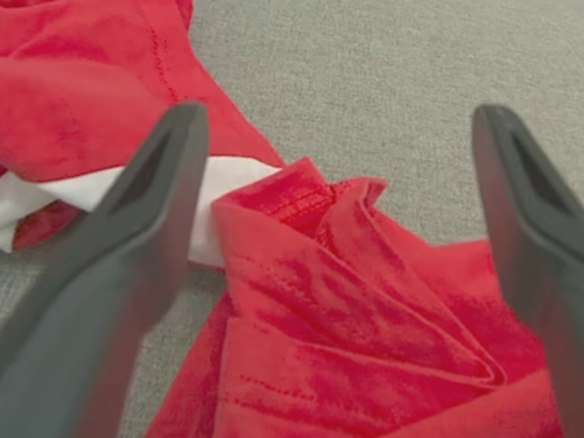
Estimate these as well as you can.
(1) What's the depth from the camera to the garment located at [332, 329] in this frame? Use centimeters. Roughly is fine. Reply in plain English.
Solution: The distance from the camera to the garment located at [332, 329] comes out to 17cm.
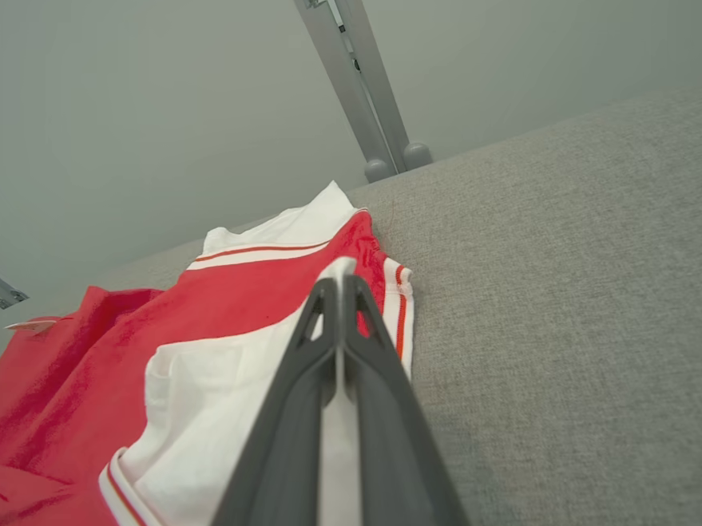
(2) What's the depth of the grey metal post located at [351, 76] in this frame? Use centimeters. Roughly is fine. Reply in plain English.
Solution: The distance from the camera to the grey metal post located at [351, 76] comes out to 55cm.
